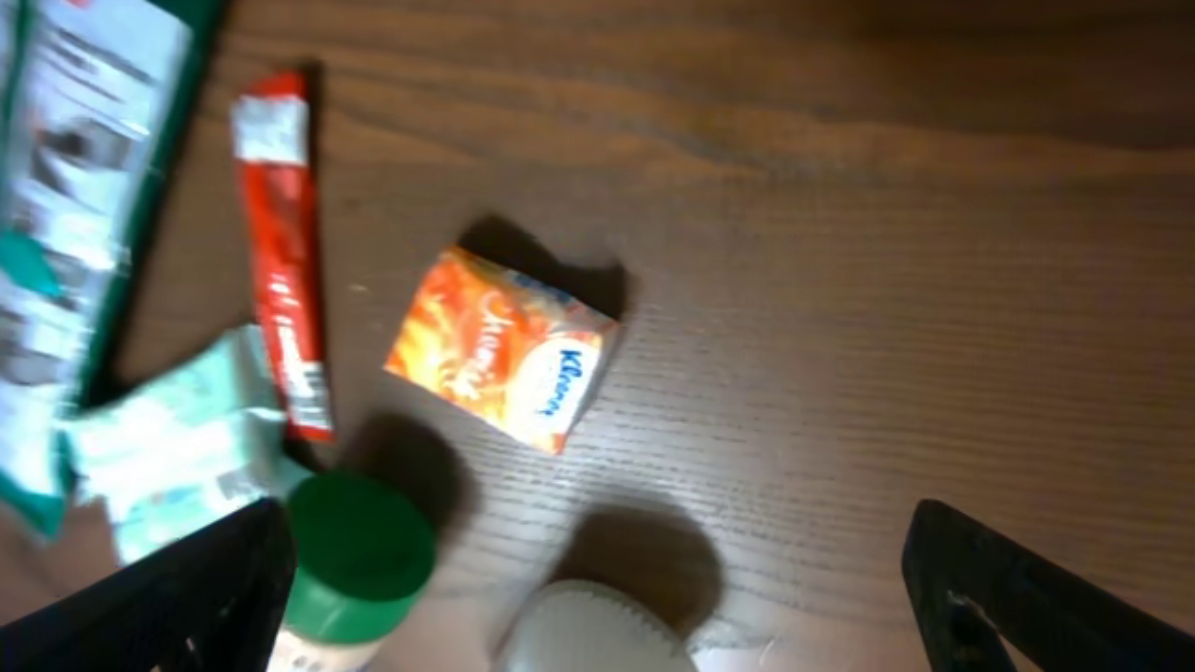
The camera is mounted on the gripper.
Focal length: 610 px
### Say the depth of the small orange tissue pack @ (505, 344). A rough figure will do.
Close to 21 cm.

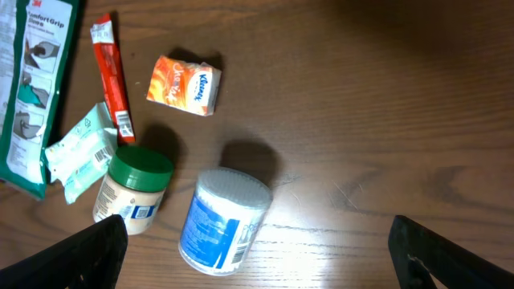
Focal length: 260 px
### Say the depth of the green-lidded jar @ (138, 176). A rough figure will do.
Close to 27 cm.

